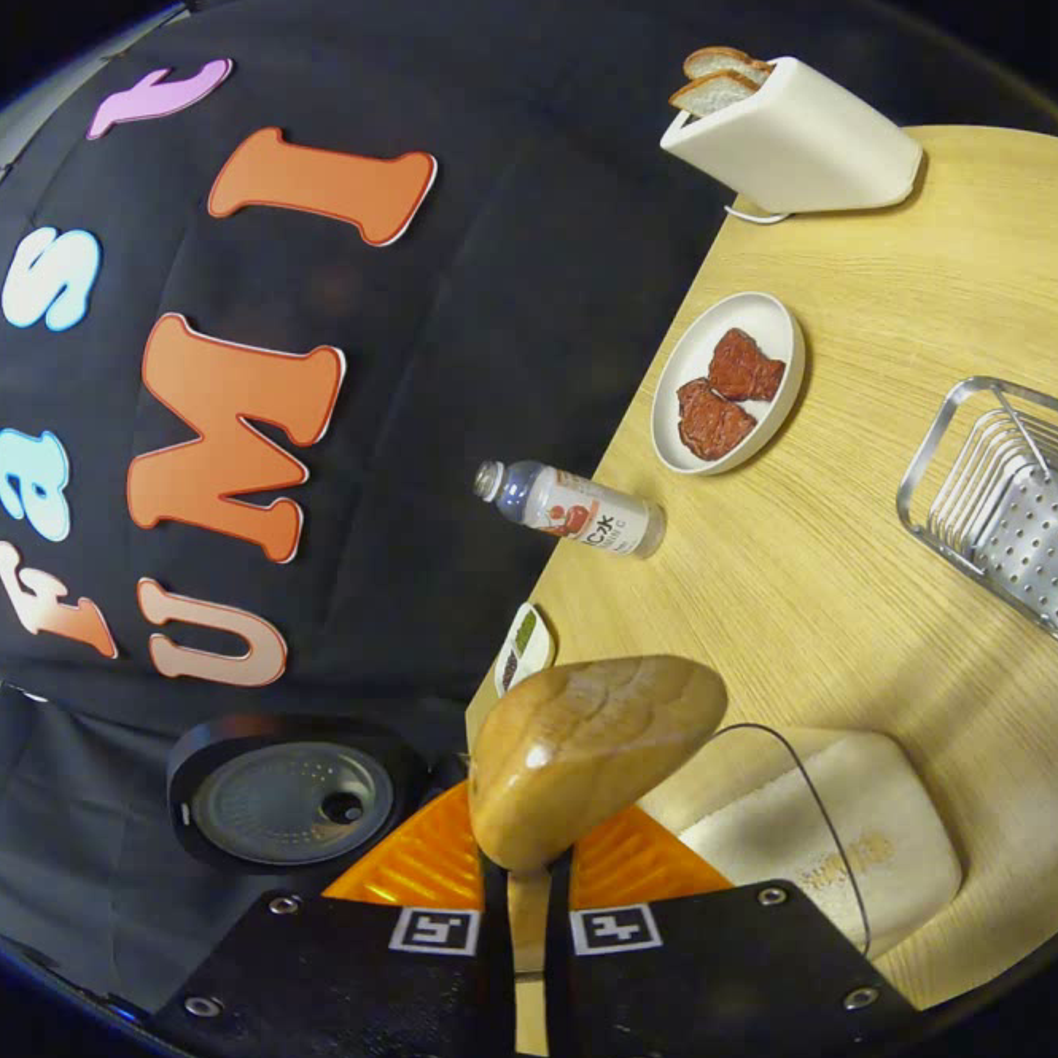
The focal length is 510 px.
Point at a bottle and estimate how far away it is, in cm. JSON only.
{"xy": [548, 498], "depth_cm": 45.1}
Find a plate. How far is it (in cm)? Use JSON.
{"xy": [751, 312], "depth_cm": 40.6}
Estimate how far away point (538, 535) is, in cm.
77.3
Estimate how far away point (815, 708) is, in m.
0.271
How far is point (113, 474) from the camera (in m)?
0.616
